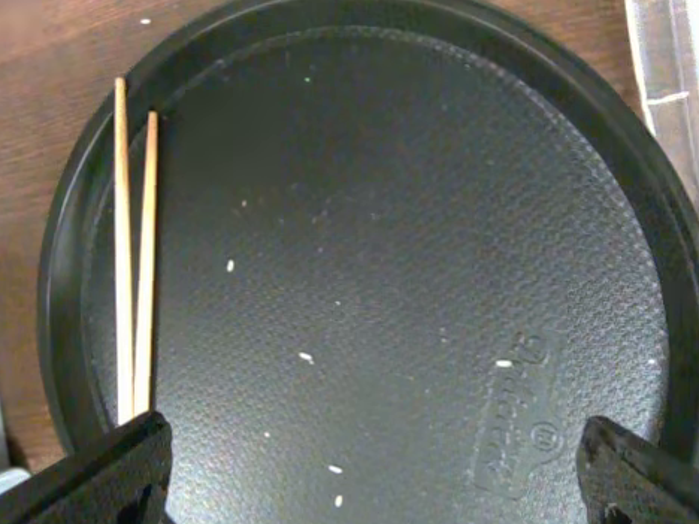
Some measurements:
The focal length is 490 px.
Find the depth of the round tray seen at (392, 250). Use cm.
Answer: 24.3 centimetres
Where along the depth axis is the point at (392, 61), counting from the camera (cm)?
Answer: 23.5 centimetres
What's the depth to the point at (353, 84) (cm)?
Answer: 24.3 centimetres
I'm wondering how far the point at (392, 61) is from the round tray seen at (392, 250). Use cm.
Answer: 9.2 centimetres
Please estimate how far the point at (109, 148) lies from the point at (353, 84). Use cm.
Answer: 15.1 centimetres
Checking: how far is the point at (592, 233) from my camera right now (cm)?
Answer: 20.9 centimetres
Checking: how far is the point at (468, 409) from my camera right now (cm)?
Answer: 23.5 centimetres
